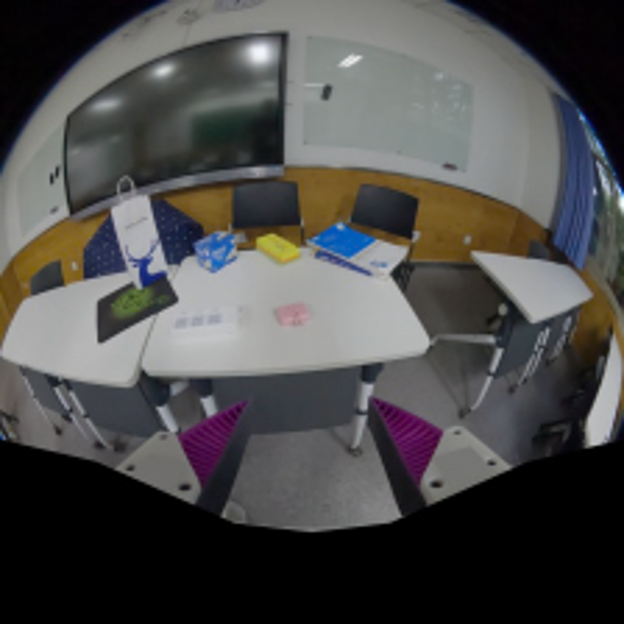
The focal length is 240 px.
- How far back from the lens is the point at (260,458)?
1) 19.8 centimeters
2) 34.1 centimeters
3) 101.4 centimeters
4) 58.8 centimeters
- 3)
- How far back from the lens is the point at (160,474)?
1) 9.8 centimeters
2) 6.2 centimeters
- 2)
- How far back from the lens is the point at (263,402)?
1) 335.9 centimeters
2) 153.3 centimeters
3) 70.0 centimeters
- 3)
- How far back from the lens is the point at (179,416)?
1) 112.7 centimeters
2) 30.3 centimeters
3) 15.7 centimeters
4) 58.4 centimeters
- 1)
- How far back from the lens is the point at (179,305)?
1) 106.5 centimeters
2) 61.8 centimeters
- 2)
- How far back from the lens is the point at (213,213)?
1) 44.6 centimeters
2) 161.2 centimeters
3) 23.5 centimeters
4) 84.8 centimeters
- 2)
